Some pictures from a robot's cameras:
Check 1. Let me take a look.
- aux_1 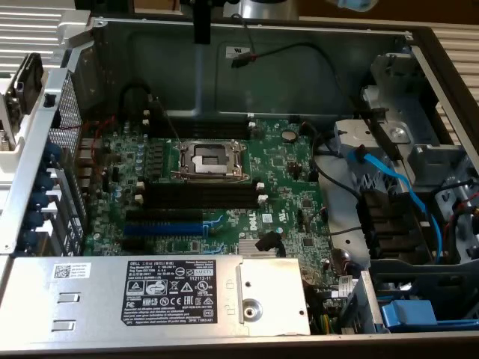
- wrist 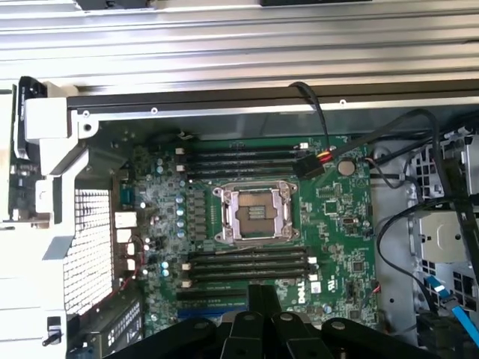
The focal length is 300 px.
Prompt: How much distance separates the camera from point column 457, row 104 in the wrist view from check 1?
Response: ~22.1 centimetres.

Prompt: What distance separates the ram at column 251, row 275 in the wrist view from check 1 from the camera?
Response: ~35.8 centimetres.

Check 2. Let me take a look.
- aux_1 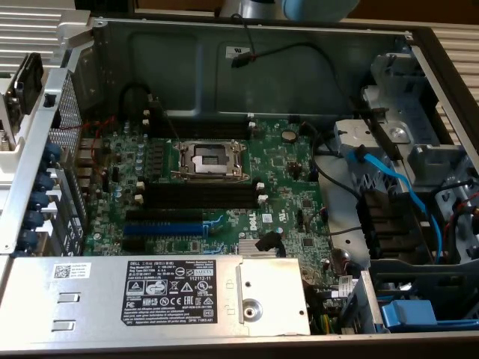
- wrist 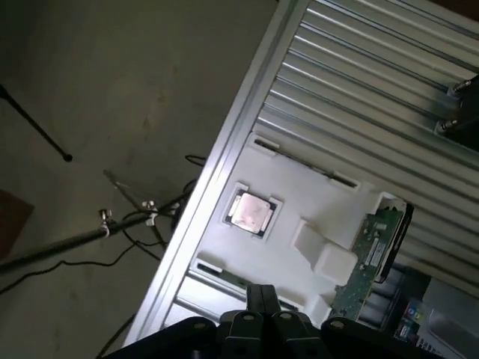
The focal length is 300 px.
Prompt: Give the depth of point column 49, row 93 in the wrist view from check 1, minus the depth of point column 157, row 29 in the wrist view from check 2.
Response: -94.0 centimetres.

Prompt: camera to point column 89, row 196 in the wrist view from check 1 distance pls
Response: ~28.1 centimetres.

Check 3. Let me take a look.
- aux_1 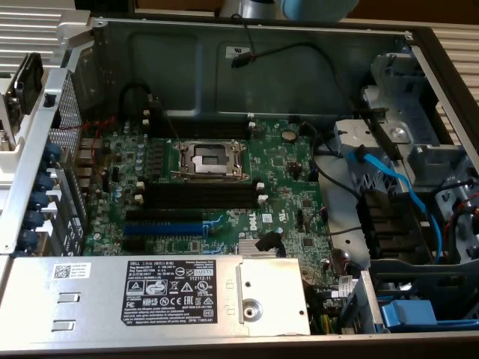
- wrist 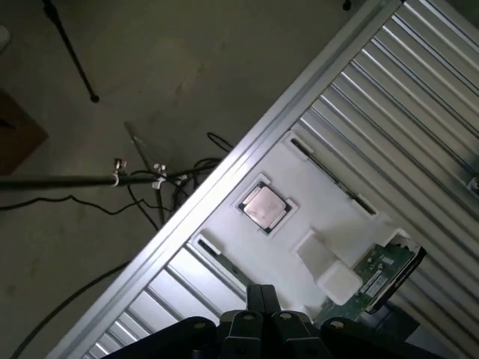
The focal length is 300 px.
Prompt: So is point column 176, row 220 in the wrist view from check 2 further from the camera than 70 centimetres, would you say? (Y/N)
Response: Y.

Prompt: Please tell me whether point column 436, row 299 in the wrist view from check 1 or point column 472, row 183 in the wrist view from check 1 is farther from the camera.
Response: Point column 436, row 299 in the wrist view from check 1.

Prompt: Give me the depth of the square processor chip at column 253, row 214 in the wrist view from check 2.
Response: ~36.6 centimetres.

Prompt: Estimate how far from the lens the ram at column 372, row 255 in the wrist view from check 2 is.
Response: ~32.0 centimetres.

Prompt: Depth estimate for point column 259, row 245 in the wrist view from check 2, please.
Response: ~37.7 centimetres.

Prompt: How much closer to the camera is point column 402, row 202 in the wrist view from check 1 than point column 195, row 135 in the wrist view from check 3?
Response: 86.9 centimetres.

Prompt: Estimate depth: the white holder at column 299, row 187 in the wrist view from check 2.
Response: ~37.9 centimetres.

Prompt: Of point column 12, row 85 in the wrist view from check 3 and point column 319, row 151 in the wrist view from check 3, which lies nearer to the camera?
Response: Point column 319, row 151 in the wrist view from check 3.

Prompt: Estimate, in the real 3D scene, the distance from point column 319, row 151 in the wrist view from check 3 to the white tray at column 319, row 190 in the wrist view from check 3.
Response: ~5.2 centimetres.

